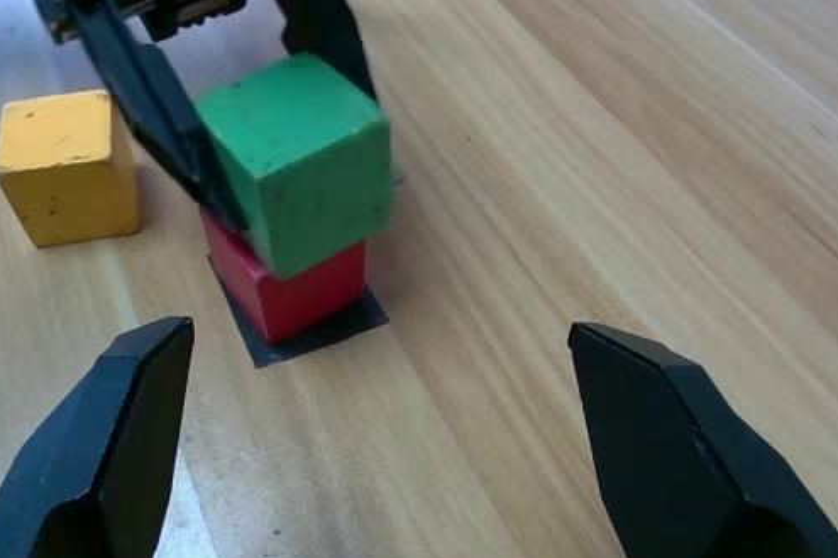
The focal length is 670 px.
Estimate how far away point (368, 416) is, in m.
0.217
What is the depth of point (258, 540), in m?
0.197
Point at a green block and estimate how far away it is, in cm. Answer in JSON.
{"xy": [303, 142], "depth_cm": 17.7}
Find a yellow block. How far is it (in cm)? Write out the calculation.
Pixel: (66, 168)
Opposite edges: (54, 97), (76, 240)
Apparent size = √((76 - 54)² + (240 - 97)²) = 145 px
Physical size ≈ 5.4 cm
Distance from the camera = focal length · physical size / apparent size = 670 · 5.4 / 145 = 25.0 cm
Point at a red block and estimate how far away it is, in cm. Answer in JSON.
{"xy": [280, 306], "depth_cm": 21.9}
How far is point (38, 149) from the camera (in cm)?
23.7
